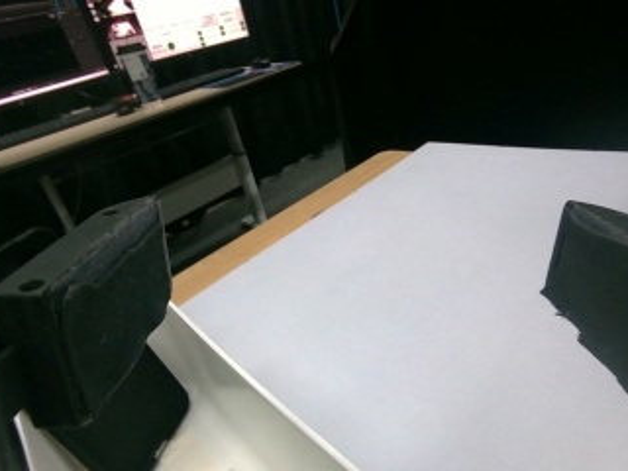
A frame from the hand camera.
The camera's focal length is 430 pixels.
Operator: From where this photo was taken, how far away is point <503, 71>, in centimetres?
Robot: Roughly 119.7 centimetres.
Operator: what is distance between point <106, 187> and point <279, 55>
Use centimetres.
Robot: ~118.8 centimetres
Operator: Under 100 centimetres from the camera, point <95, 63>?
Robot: No.
